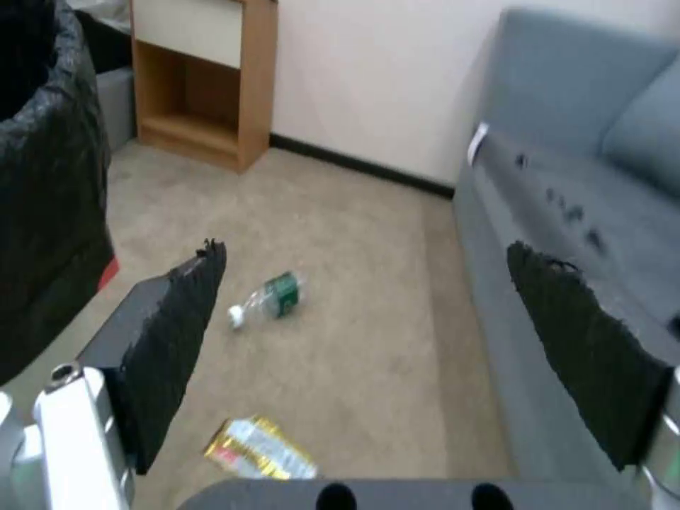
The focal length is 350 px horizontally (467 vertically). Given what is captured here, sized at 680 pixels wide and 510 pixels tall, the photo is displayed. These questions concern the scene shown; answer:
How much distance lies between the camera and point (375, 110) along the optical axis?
1.433 m

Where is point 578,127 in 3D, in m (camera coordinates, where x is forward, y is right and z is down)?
(1.166, 0.804, -0.326)

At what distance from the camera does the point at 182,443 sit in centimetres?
51.8

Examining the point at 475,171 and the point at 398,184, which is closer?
the point at 475,171

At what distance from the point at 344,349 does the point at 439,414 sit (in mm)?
210

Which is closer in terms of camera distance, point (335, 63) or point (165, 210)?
point (165, 210)

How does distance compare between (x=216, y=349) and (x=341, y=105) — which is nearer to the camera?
(x=216, y=349)

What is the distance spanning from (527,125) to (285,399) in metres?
1.089

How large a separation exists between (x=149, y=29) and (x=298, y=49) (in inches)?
21.31

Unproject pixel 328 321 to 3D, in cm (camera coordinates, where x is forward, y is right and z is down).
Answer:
(78.3, -2.9, 11.1)

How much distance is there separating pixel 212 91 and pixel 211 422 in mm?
1222

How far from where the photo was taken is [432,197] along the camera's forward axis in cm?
147.1

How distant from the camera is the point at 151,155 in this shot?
1.232 meters

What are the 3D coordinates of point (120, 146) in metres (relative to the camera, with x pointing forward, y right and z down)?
(1.218, -0.781, -0.289)

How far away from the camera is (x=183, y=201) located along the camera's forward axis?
1040 mm

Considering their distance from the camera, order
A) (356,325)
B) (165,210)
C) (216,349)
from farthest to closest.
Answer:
(165,210) > (356,325) > (216,349)

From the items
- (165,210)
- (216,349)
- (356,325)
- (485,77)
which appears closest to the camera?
(216,349)

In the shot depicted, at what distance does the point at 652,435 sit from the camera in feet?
0.241

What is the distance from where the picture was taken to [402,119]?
1427 millimetres

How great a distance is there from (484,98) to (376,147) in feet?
1.451

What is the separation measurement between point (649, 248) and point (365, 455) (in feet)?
1.613

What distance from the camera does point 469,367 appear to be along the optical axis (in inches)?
30.09

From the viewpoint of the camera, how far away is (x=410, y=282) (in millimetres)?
968
